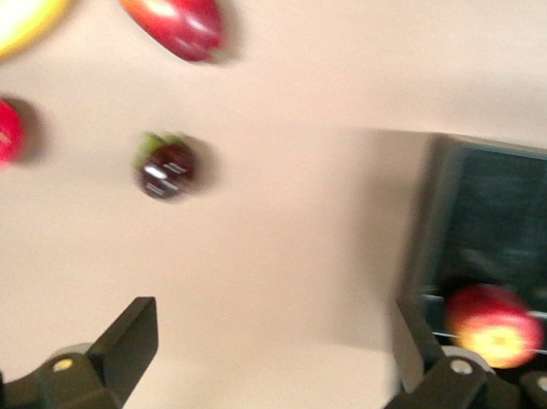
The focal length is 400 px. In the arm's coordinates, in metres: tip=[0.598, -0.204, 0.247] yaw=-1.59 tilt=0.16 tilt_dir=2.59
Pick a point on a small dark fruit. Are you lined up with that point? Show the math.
Small dark fruit: pixel (166, 168)
Going straight down, the gripper lands at: (310, 173)
Error right in the picture ≈ -0.128 m
Error up in the picture ≈ 0.017 m
Picture right, in the arm's axes = (cos(yaw), sin(yaw)) = (cos(-1.59), sin(-1.59)) = (-0.019, -1.000)
Picture up, in the arm's axes = (-sin(yaw), cos(yaw)) = (1.000, -0.019)
Move = error right × picture right + error up × picture up = -0.128 × (-0.019, -1.000) + 0.017 × (1.000, -0.019) = (0.019, 0.128) m
Goal = tip + move = (0.598, -0.204) + (0.019, 0.128) = (0.617, -0.076) m
Length of the move = √(0.019² + 0.128²) = 0.129 m
Lined up (within 0.02 m)? 0.129 ≥ 0.02, so no
